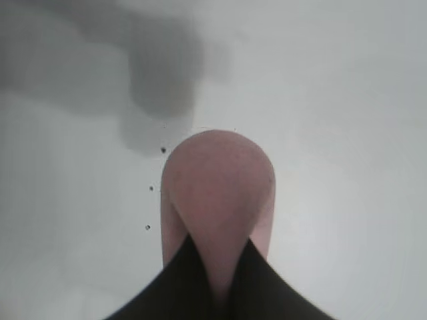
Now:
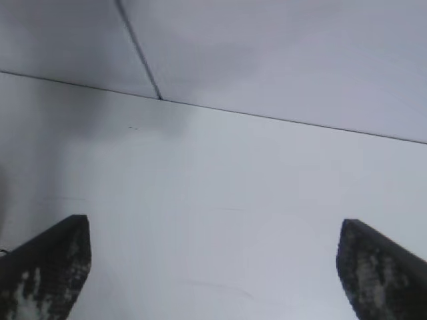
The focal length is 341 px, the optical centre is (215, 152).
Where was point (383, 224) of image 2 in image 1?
out of view
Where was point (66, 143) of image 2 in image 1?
out of view
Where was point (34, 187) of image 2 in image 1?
out of view
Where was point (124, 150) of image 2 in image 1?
out of view
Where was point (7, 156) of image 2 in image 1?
out of view
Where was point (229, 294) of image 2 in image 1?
[219, 27]
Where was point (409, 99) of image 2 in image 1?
out of view
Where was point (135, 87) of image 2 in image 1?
out of view
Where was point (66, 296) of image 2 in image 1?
on the gripper
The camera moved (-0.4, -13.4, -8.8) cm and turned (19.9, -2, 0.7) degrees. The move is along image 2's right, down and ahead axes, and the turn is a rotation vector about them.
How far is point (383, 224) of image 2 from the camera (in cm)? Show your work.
Same point in image 1: out of view, so can't triangulate
Depth by eye ~ 34.2 cm
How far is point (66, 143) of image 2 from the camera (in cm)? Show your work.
Same point in image 1: out of view, so can't triangulate
Depth by eye ~ 34.7 cm
